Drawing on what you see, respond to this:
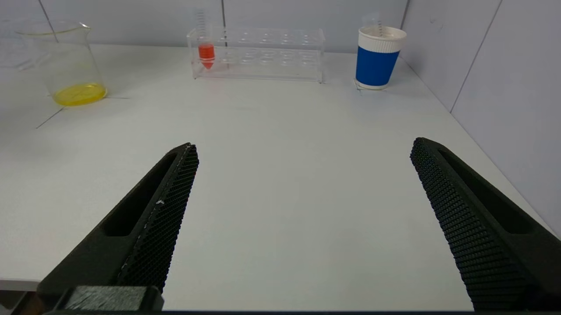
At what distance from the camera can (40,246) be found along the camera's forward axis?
0.241 m

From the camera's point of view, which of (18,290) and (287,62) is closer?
(18,290)

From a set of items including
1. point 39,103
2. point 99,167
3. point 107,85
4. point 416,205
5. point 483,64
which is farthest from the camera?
point 107,85

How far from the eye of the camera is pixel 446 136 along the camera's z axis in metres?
0.394

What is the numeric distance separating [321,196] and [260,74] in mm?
318

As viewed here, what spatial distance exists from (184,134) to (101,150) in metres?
0.099

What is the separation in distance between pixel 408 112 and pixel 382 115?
0.153 feet

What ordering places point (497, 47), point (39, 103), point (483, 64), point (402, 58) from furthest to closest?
1. point (402, 58)
2. point (39, 103)
3. point (483, 64)
4. point (497, 47)

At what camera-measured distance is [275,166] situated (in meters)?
0.332

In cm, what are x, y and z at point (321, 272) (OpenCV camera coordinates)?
(3.1, 9.0, 22.9)

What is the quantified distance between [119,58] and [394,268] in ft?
2.110

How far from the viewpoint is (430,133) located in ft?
1.309

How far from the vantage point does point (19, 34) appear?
362mm

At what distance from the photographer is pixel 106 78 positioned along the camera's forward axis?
1.686 feet

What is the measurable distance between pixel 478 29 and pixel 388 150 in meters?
0.212

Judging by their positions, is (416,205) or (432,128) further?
(432,128)

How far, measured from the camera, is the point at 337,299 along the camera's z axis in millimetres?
213

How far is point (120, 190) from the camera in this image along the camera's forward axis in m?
0.296

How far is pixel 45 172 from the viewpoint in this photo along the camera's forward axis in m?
0.313

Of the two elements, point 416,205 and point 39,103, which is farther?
point 39,103

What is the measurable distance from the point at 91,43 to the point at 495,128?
814 mm

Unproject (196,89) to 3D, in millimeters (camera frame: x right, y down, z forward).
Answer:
(-148, -124, 487)

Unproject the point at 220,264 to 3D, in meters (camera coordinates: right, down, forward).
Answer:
(-0.051, 0.084, 0.232)
